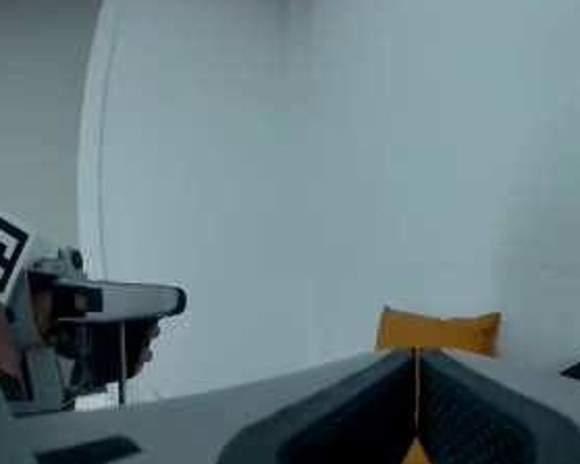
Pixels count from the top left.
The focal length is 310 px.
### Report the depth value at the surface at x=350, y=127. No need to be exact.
107 cm.

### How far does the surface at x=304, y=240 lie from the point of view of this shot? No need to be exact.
157 cm.

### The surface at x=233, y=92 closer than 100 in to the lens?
Yep.

